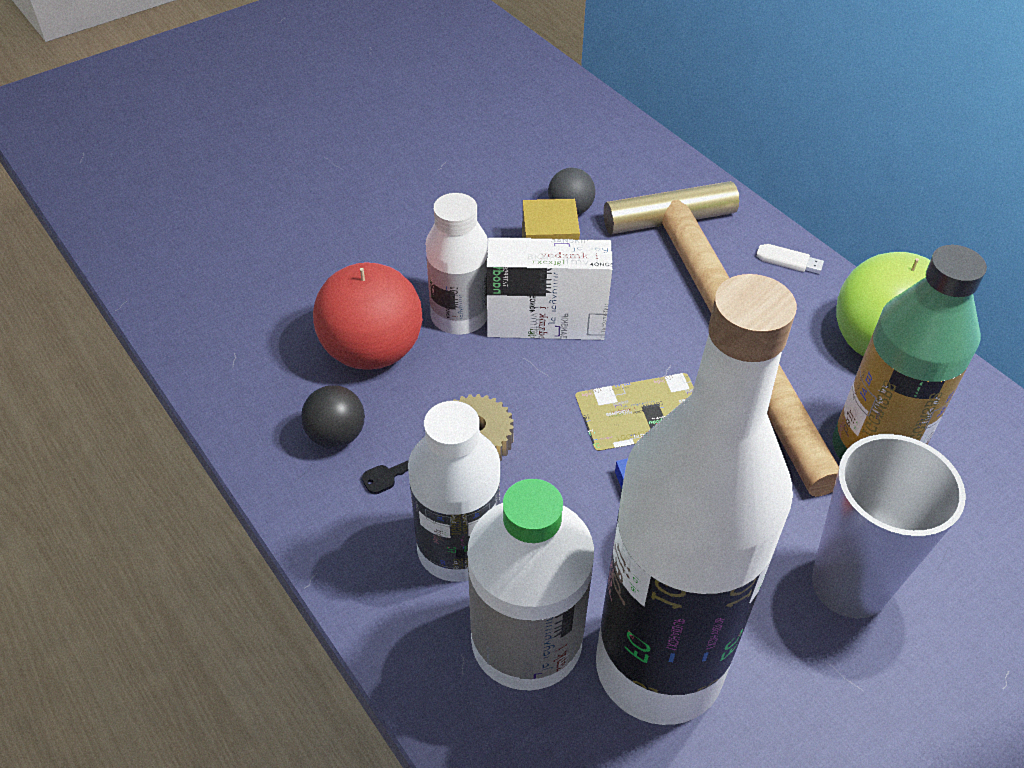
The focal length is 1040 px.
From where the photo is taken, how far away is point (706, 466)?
0.433 metres

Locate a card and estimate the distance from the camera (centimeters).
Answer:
(630, 408), 74.1 centimeters

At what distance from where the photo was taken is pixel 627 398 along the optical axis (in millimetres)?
747

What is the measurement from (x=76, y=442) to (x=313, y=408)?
128.5 cm

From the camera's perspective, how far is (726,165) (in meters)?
1.325

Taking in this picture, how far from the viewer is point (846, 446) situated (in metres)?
0.703

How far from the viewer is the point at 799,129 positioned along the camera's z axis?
1.193 metres

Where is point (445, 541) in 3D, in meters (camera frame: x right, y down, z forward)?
(-0.039, 0.093, 0.615)

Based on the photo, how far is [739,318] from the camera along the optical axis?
1.252 ft

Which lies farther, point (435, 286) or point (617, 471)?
point (435, 286)

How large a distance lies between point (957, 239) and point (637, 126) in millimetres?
377

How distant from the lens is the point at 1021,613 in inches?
25.18

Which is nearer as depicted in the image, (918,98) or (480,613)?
(480,613)

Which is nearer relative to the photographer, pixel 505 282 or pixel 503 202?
pixel 505 282

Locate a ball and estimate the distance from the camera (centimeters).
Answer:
(573, 188), 84.8 centimeters

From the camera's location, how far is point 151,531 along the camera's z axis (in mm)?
1692

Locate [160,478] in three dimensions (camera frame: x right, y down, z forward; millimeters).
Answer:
(-595, 160, 1760)

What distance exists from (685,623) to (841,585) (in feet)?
0.520

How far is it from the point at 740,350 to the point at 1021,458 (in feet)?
1.407
